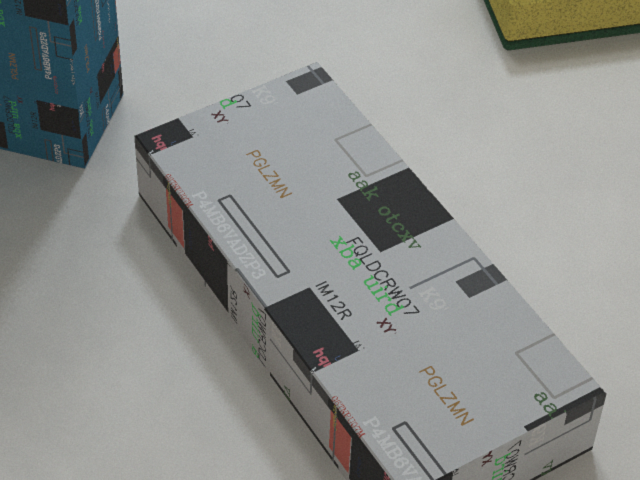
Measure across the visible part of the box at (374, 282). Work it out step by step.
Physical size: about 10.8 cm
Endpoints: (269, 374), (451, 216)
Size in pixels = sqrt((451 - 269)^2 + (374 - 216)^2) = 241 px
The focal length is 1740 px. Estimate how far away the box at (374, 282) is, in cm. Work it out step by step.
Depth = focal length * physical size / size in pixels = 1740 * 10.8 / 241 = 78.0 cm
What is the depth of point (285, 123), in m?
0.816
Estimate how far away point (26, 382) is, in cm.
76.7
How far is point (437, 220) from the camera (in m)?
0.778
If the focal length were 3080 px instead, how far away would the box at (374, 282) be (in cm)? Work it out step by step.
Depth = focal length * physical size / size in pixels = 3080 * 10.8 / 241 = 138.0 cm
